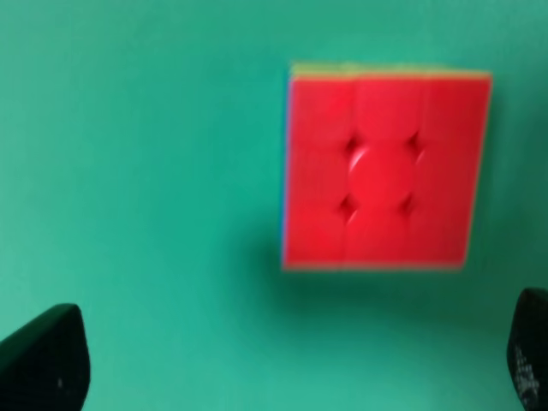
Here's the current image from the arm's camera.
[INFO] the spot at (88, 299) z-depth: 219 millimeters
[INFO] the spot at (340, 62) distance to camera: 191 millimeters
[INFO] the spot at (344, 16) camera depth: 187 millimeters
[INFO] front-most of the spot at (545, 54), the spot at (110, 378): the spot at (545, 54)
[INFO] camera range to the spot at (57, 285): 217 millimeters
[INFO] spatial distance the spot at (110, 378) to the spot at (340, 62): 164 millimeters
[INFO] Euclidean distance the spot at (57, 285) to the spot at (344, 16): 156 millimeters
